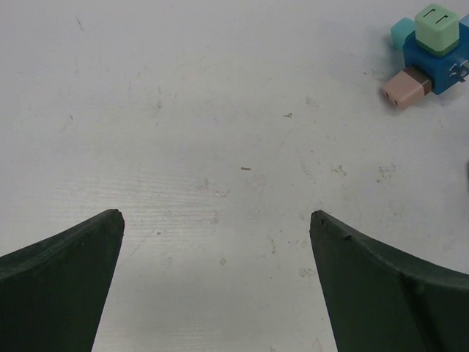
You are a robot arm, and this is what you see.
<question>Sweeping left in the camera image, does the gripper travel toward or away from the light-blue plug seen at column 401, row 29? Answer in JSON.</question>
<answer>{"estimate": "away from"}</answer>
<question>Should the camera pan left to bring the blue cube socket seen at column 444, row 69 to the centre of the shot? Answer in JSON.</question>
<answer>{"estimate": "no"}</answer>
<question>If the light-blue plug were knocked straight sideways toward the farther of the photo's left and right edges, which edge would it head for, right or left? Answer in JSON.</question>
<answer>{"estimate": "left"}</answer>
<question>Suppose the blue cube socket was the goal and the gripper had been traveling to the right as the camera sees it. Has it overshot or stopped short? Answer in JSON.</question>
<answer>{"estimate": "stopped short"}</answer>
